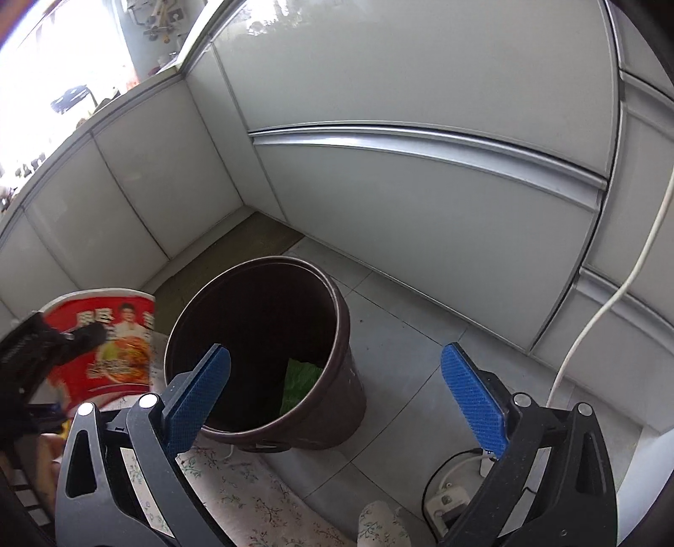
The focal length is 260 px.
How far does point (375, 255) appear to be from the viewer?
51.6cm

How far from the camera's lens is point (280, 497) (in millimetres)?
285

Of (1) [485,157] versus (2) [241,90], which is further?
(2) [241,90]

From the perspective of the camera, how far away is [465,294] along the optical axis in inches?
14.85

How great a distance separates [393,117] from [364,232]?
0.252m

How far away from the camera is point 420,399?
1.410ft

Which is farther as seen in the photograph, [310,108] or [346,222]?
[346,222]

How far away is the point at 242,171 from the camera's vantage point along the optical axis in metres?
0.793

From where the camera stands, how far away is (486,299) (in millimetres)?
343

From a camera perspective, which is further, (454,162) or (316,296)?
(316,296)

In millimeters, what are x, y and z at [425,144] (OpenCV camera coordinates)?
(102, -153, 257)

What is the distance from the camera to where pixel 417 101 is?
0.731ft

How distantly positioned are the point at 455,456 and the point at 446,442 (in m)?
0.033

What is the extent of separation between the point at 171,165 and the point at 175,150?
0.061 meters

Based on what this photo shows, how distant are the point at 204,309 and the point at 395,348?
37.7cm

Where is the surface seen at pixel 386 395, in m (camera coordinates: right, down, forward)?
(0.097, 0.224, 0.457)

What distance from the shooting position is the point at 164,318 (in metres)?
0.796

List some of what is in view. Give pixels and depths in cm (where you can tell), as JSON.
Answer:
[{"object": "power strip", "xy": [447, 501]}, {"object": "dark brown trash bin", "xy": [270, 354], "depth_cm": 47.5}]
